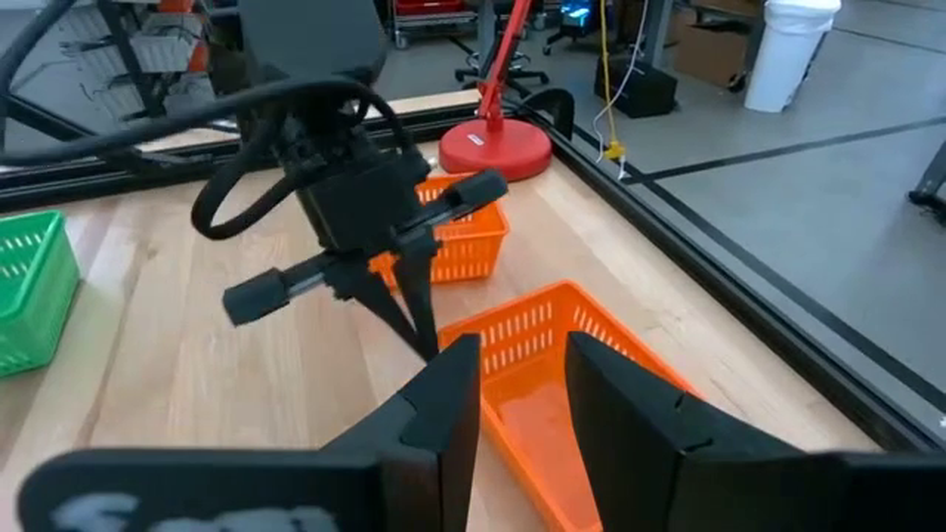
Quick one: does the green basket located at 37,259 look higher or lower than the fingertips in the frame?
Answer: higher
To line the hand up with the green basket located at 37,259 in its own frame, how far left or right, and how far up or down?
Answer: left 0.355m, then down 0.068m
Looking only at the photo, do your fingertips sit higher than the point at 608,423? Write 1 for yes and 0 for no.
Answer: 1
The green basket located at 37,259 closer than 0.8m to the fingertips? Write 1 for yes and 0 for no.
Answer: 1
